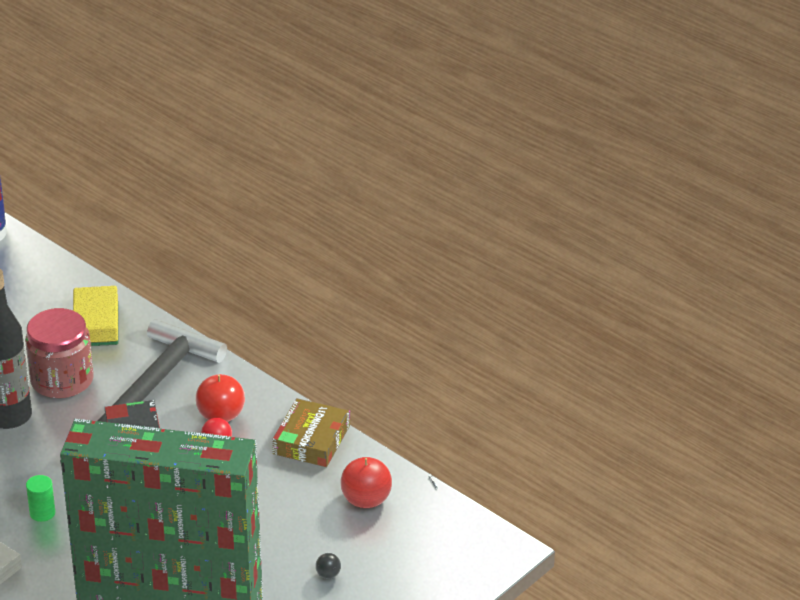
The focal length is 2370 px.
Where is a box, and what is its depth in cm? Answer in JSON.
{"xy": [311, 432], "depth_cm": 301.9}
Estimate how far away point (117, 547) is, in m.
2.698
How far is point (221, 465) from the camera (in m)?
2.607
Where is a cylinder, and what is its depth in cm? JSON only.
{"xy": [40, 498], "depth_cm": 290.3}
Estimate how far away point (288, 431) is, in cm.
302.0
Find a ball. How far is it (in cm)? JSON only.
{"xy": [328, 565], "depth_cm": 283.4}
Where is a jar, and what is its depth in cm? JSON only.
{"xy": [59, 353], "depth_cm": 305.9}
